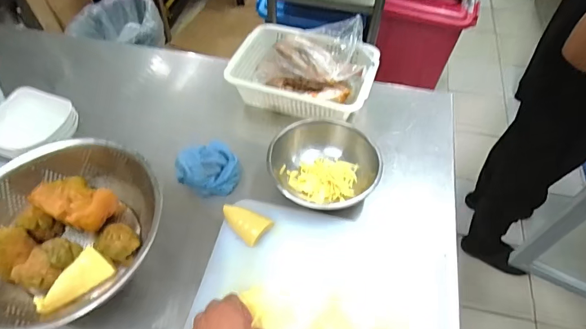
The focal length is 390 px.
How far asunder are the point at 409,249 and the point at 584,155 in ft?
2.29

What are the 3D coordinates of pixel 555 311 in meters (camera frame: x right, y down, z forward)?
(0.924, 0.516, 1.357)

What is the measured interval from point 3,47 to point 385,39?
1.50m

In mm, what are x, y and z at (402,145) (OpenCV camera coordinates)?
(236, -42, 835)

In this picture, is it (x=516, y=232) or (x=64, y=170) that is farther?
(x=516, y=232)

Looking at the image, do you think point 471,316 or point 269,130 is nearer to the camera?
point 269,130

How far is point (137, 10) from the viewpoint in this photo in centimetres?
178.7

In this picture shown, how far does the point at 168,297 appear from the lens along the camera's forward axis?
2.127ft

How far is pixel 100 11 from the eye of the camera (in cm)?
173.6

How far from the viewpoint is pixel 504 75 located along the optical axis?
6.737ft

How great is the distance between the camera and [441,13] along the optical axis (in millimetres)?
1628

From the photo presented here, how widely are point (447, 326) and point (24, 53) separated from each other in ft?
5.32

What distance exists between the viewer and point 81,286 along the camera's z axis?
0.56 meters

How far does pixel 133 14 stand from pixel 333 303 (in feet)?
5.58

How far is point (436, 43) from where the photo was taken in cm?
170.3

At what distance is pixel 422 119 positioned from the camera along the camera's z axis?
875 millimetres

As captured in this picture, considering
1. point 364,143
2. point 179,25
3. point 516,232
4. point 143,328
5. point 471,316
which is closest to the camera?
point 143,328

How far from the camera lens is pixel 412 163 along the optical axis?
80.8cm

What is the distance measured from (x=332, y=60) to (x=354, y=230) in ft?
1.25

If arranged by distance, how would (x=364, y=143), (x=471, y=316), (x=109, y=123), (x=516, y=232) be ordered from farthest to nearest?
1. (x=109, y=123)
2. (x=471, y=316)
3. (x=516, y=232)
4. (x=364, y=143)

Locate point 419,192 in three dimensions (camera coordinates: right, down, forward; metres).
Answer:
(0.253, 0.057, 0.773)

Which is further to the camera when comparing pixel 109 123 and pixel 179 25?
pixel 179 25

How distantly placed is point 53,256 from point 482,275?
1.47 metres
